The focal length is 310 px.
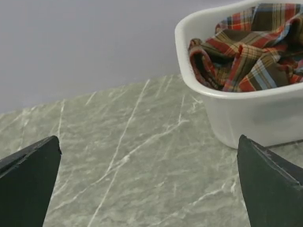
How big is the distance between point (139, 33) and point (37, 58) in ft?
0.883

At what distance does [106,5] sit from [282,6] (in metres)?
0.379

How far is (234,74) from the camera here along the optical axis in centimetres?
49.7

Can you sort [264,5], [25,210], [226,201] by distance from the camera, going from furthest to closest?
[264,5] > [226,201] > [25,210]

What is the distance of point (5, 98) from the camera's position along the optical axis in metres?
0.868

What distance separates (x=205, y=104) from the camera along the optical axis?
51.8 cm

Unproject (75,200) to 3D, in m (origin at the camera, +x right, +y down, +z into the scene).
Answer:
(-0.137, 0.157, 0.564)

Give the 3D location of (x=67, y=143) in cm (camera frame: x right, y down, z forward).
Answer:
(-18.7, 6.7, 69.9)

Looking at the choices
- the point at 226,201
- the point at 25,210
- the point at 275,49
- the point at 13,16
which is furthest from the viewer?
the point at 13,16

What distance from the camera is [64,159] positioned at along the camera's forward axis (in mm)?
660

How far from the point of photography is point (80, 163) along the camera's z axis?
25.07 inches

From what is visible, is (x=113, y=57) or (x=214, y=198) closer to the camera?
(x=214, y=198)

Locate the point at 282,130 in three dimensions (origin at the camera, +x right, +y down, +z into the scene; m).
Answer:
(0.211, 0.029, 0.498)

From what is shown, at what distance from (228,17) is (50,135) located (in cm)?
48.8

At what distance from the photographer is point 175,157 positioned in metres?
0.576

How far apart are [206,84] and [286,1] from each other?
288 millimetres

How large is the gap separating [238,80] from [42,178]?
1.380 feet

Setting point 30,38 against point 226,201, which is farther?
point 30,38

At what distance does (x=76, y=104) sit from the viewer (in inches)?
32.21

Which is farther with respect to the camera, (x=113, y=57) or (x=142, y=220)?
(x=113, y=57)

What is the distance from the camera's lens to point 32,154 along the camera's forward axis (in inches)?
4.73

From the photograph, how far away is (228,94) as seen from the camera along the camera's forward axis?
43.8 cm

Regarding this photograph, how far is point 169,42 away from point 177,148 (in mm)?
288
